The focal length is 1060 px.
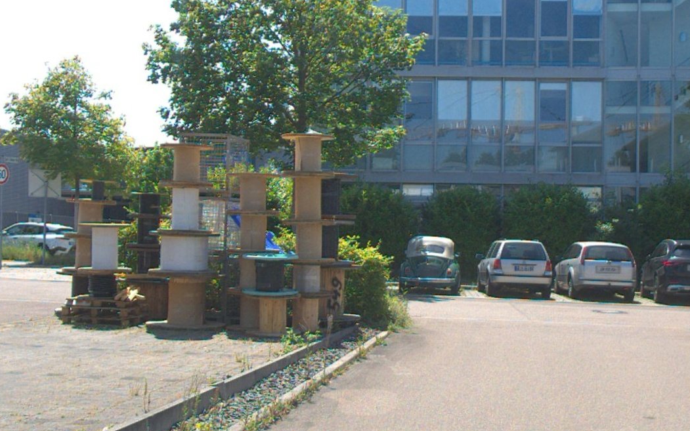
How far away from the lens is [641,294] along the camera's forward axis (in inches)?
1213

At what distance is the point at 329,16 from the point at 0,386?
63.5ft

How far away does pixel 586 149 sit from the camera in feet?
124

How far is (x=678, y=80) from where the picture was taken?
123 feet

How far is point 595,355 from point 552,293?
15425 mm

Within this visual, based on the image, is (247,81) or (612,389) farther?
(247,81)

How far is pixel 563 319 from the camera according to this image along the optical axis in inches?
824

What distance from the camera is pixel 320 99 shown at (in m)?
32.6

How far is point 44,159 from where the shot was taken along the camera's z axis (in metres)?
36.3

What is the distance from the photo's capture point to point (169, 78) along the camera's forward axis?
29.8 metres

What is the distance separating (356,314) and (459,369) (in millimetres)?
5144

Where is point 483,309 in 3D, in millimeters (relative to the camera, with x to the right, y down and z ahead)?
(3039, 1959, 23148)

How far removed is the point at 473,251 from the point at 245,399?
82.5ft

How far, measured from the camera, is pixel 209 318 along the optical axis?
54.3 ft

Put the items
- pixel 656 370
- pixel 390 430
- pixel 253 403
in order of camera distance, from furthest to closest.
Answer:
1. pixel 656 370
2. pixel 253 403
3. pixel 390 430

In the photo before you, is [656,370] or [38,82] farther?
[38,82]

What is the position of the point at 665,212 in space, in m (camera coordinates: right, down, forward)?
(10.12, -0.08, 33.14)

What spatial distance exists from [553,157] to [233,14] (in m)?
14.3

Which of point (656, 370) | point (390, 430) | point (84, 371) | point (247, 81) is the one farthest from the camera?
point (247, 81)

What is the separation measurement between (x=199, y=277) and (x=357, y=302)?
3.30m

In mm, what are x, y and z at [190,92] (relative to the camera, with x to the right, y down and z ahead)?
(-4336, -3271, 29975)

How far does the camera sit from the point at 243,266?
15970 millimetres

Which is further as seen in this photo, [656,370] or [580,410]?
[656,370]
